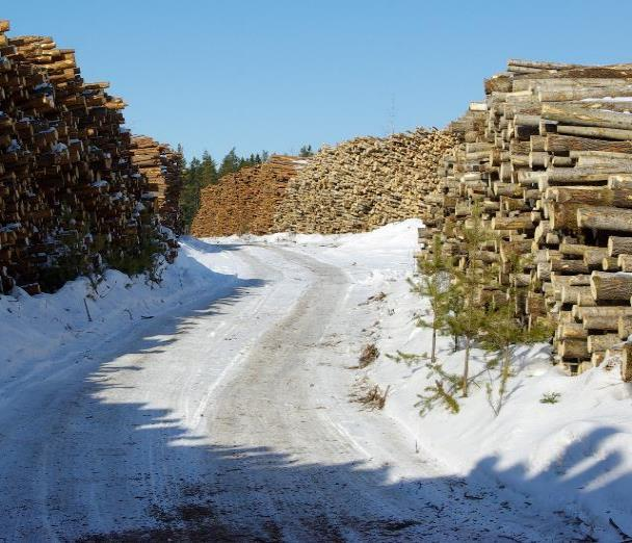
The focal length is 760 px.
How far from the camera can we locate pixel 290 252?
30766mm

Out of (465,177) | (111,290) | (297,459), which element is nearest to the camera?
(297,459)

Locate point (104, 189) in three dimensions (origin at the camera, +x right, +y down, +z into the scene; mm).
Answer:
(-4867, -1877, 17594)

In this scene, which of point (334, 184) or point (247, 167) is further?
point (247, 167)

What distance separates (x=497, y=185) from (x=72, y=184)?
9857mm

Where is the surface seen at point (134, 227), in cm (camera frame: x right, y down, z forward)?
(-458, -112, 1931)

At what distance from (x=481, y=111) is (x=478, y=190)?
2.31 meters

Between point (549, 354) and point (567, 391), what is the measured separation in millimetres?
1238

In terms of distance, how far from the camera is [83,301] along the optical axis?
1428cm

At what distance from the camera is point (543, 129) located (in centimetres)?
878

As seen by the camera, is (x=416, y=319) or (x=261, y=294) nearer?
(x=416, y=319)

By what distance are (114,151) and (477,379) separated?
1326cm

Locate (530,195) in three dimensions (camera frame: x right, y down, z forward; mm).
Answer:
(2533, -902, 9023)

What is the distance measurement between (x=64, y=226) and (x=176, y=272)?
514cm

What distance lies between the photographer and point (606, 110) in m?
8.66

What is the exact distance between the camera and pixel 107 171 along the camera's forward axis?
1828cm

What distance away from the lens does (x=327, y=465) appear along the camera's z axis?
6508 mm

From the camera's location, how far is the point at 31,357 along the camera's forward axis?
1092cm

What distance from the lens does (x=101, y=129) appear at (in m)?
18.3

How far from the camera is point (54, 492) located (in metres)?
5.80

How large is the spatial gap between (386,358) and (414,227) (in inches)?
846

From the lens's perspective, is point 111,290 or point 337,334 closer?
point 337,334

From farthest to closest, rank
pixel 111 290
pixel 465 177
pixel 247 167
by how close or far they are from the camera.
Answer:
pixel 247 167 > pixel 111 290 > pixel 465 177
